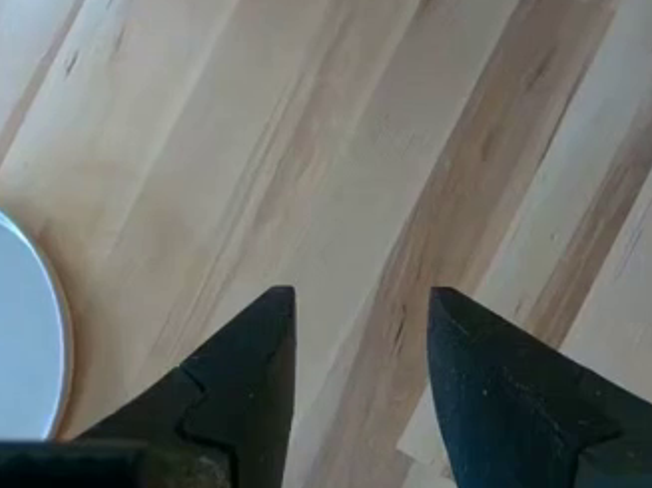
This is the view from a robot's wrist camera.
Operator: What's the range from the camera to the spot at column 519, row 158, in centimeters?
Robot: Approx. 30.5 cm
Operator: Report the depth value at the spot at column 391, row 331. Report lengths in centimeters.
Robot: Approx. 31.3 cm
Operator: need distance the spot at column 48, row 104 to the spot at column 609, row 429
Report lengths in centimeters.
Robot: Approx. 36.4 cm
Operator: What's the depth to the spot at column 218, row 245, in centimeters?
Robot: Approx. 33.4 cm
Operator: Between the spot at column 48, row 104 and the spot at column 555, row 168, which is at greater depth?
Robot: The spot at column 48, row 104
